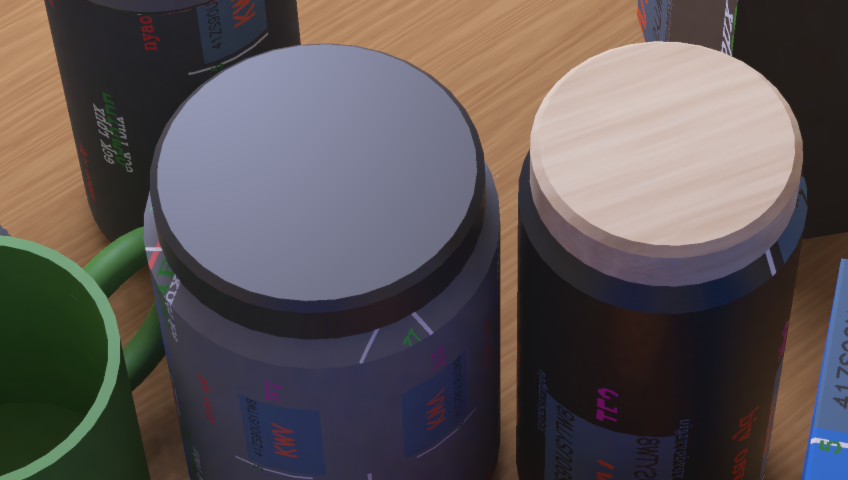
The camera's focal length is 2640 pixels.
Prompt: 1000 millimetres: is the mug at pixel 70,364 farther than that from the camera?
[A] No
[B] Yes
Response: A

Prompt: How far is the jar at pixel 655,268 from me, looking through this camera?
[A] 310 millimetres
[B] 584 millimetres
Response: B

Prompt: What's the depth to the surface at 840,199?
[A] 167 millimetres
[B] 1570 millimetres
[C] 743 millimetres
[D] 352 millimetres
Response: C

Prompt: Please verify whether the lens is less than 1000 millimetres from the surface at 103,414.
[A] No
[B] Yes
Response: B

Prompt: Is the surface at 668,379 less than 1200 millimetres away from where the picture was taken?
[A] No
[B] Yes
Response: B

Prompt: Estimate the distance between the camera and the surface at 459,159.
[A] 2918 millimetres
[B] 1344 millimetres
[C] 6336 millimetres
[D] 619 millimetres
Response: D

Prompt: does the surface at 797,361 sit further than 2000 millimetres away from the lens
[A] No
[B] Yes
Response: A

